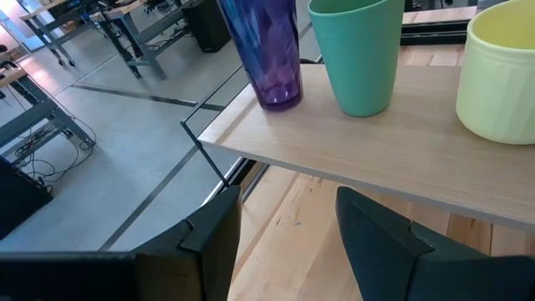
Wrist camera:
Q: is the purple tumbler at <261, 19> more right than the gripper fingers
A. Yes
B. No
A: B
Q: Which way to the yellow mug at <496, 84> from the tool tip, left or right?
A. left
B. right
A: B
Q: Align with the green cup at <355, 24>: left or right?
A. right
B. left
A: A
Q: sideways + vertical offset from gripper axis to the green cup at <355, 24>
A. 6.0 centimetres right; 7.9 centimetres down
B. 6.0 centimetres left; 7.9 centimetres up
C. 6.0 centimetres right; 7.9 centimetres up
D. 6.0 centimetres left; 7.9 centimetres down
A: C
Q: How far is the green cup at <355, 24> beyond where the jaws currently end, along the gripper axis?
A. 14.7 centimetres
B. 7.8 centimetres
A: A
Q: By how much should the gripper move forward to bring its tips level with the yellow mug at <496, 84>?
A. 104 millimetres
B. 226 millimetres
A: A
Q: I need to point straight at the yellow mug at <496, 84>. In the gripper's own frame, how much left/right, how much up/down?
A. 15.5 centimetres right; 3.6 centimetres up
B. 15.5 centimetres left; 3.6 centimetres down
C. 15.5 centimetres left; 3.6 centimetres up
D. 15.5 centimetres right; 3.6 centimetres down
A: A
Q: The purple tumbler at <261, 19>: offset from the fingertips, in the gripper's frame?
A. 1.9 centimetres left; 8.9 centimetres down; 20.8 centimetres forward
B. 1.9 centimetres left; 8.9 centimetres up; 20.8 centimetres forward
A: B
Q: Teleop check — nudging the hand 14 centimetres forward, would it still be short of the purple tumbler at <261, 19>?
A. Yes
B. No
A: A
